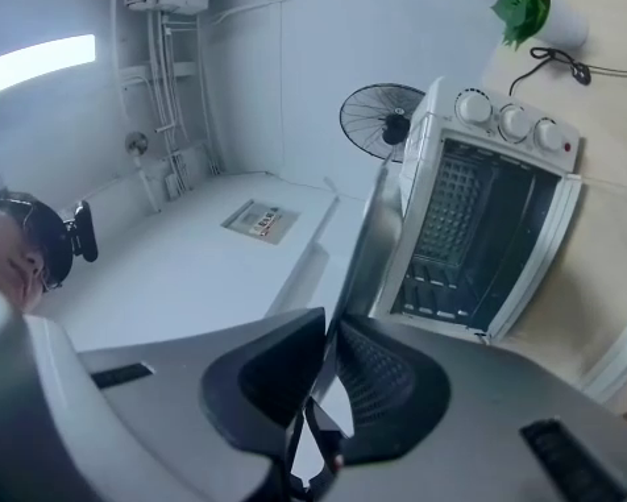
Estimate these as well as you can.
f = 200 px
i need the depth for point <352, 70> Along the camera's viewing axis, point <352, 70> is 1145 mm out.
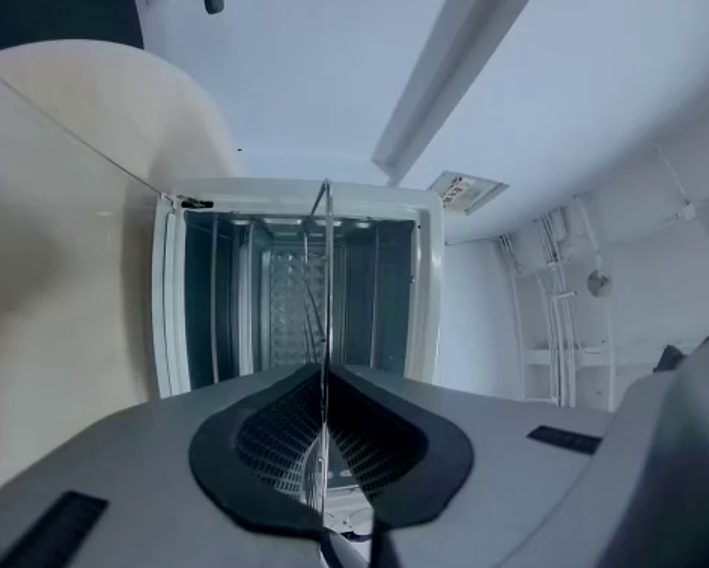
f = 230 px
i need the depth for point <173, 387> Along the camera's viewing axis, point <173, 387> is 158 mm out.
